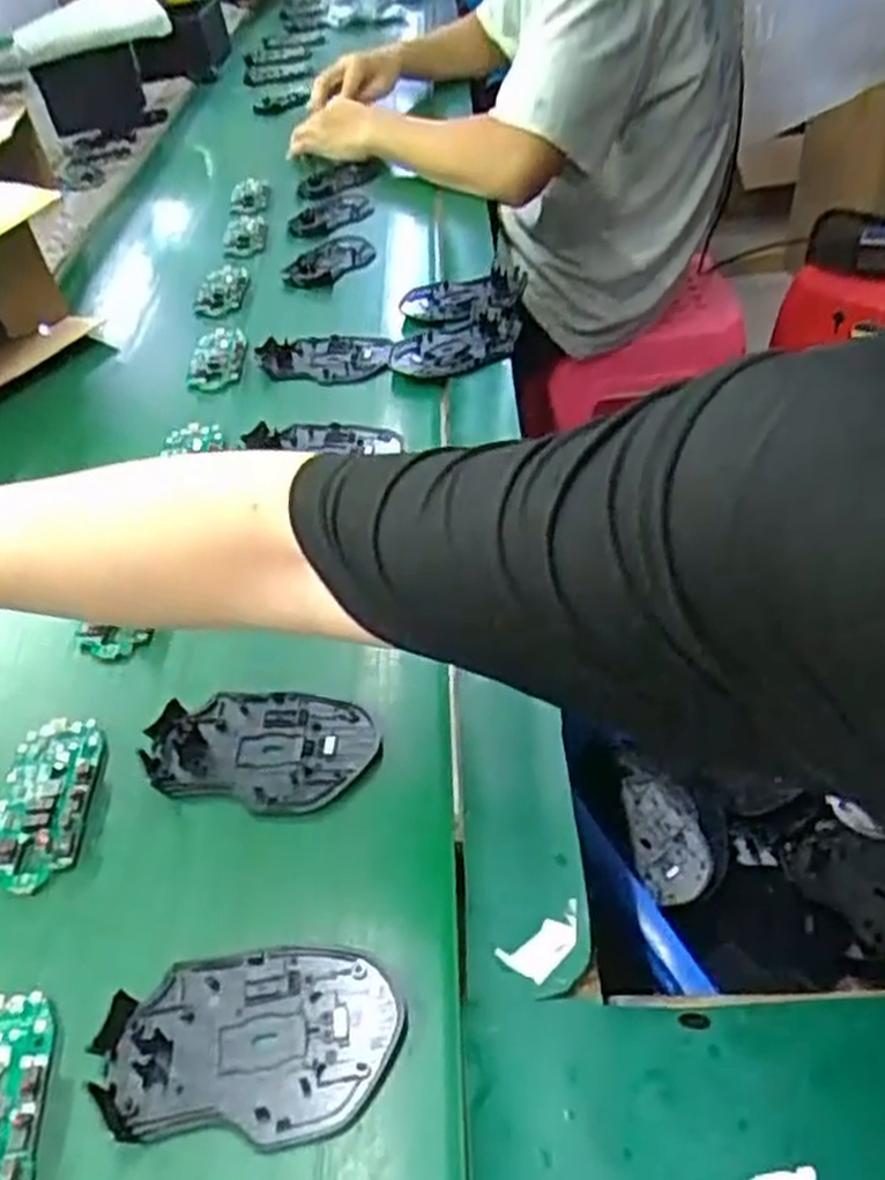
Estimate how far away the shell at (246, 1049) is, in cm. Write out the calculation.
Edges: (87, 1049), (395, 1049)
Real size ≈ 12.1 cm
Apparent size = 395 − 87 = 308 px
Focal length ≈ 920 px
Distance = focal length × real size ÷ apparent size = 920 × 12.1 ÷ 308 = 36.1 cm
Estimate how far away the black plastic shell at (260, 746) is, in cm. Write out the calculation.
Edges: (138, 752), (382, 752)
Real size ≈ 12.5 cm
Apparent size = 382 − 138 = 244 px
Distance = focal length × real size ÷ apparent size = 920 × 12.5 ÷ 244 = 47.1 cm
